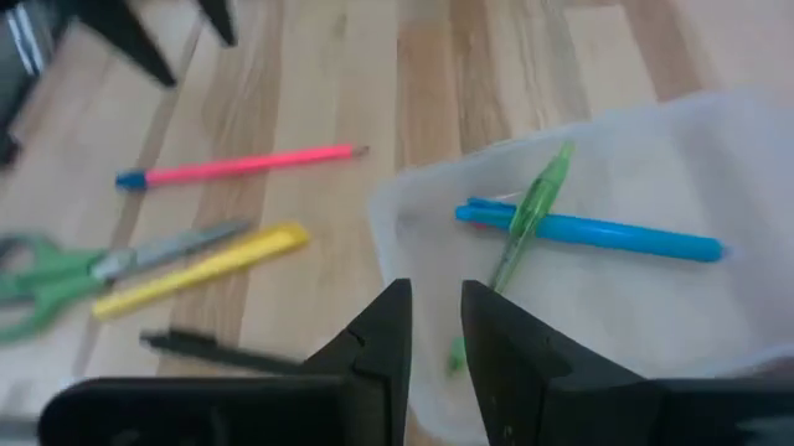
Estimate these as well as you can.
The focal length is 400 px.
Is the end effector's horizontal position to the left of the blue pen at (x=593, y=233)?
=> Yes
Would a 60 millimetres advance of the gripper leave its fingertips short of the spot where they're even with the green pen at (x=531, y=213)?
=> Yes
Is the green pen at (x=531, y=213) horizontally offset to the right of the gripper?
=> Yes
